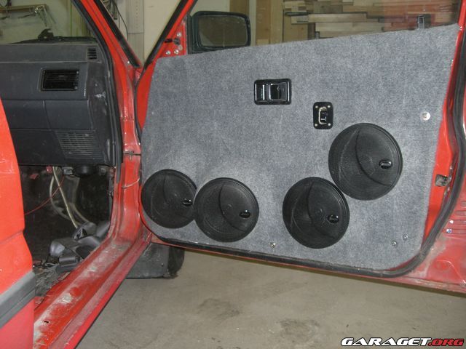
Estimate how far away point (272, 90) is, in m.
1.321
